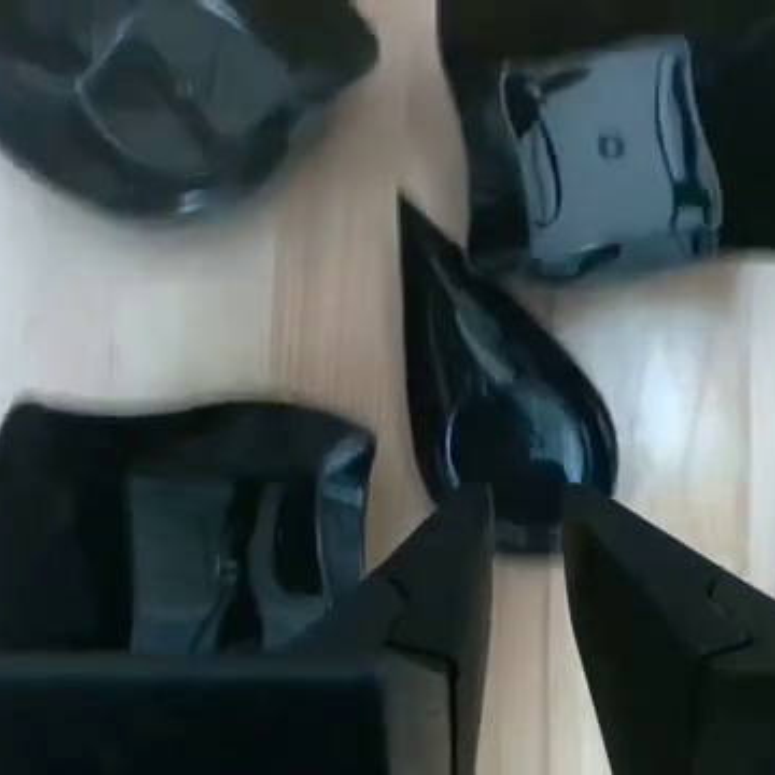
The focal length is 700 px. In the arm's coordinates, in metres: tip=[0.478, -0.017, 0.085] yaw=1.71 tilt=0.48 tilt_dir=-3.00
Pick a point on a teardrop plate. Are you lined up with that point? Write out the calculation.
Teardrop plate: at (504, 410)
Spot straight below the gripper: (500, 495)
Offset right in the picture ≈ 0.001 m
Offset up in the picture ≈ 0.022 m
Picture right, in the arm's axes = (cos(yaw), sin(yaw)) = (cos(1.71), sin(1.71)) = (-0.139, 0.990)
Picture up, in the arm's axes = (-sin(yaw), cos(yaw)) = (-0.990, -0.139)
Move = offset right × picture right + offset up × picture up = 0.001 × (-0.139, 0.990) + 0.022 × (-0.990, -0.139) = (-0.022, -0.002) m
Goal = tip + move = (0.478, -0.017) + (-0.022, -0.002) = (0.456, -0.019) m
Length of the move = √((-0.022)² + (-0.002)²) = 0.022 m
Lined up (within 0.02 m)? 0.022 ≥ 0.02, so no
